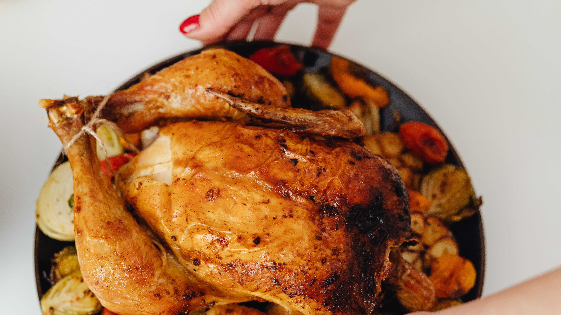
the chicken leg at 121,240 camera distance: 33.0cm
